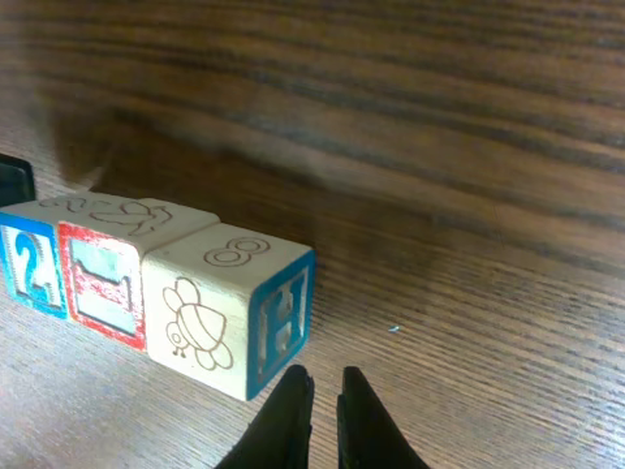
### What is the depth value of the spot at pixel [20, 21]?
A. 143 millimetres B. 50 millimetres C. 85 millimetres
A.

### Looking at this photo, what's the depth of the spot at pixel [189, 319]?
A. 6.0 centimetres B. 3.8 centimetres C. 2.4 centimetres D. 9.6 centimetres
D.

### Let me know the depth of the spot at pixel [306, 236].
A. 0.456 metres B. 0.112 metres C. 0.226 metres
B.

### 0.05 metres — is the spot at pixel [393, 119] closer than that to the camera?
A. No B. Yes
A.

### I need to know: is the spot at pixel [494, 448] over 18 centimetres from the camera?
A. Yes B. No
B.

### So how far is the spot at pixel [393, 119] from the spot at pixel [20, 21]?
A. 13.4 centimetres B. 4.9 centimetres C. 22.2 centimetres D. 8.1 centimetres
A.

